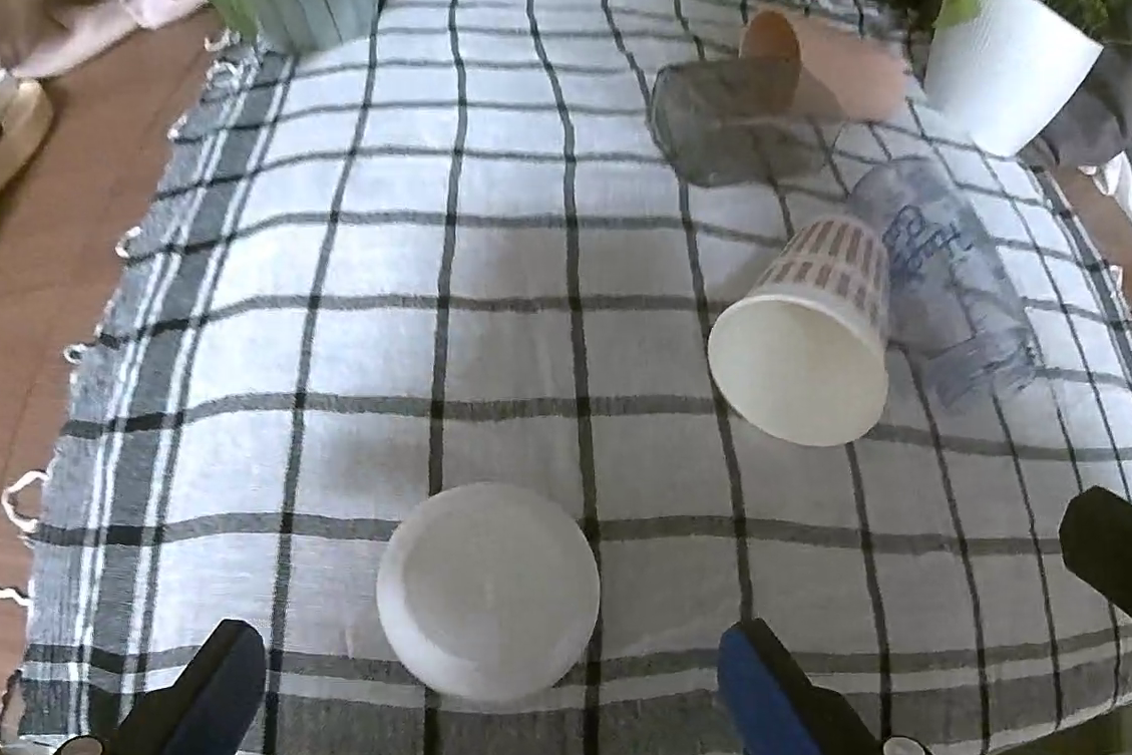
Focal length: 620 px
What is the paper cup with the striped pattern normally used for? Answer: It is normally used for holding a drink.
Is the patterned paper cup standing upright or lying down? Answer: Lying on its side
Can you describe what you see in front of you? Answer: A white and dark checked cloth is spread out with a round white item near the gripper, several cups lying on it, and plants in pots at the far edge.
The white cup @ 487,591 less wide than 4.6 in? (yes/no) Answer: yes
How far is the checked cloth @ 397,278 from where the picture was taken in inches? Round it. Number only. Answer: 11
